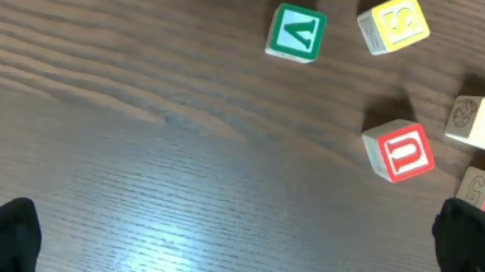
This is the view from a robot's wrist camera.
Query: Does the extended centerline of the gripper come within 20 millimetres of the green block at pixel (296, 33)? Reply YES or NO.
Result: NO
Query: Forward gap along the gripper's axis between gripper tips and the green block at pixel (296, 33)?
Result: ~17 centimetres
